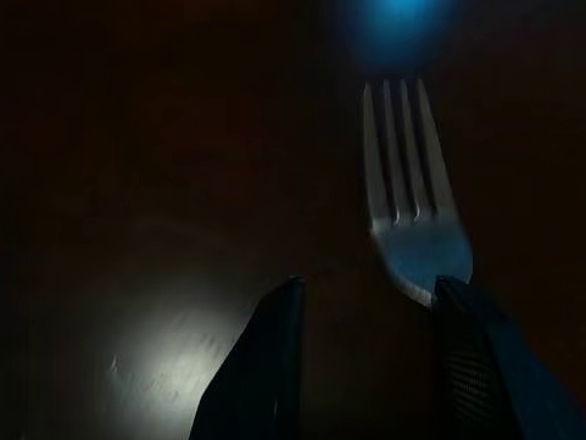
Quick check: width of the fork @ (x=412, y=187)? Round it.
2 cm

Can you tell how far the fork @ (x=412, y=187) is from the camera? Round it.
12 cm

